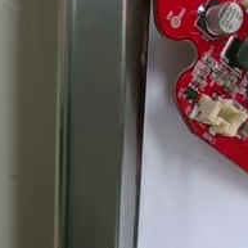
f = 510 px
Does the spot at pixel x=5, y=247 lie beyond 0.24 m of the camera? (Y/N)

N

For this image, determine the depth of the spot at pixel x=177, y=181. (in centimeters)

about 12.6 cm

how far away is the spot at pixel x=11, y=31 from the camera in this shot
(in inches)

about 4.4 in

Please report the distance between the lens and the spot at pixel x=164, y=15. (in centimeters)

about 11.3 cm

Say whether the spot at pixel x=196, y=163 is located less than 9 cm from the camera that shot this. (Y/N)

N

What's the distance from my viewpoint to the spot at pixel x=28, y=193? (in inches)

about 4.5 in

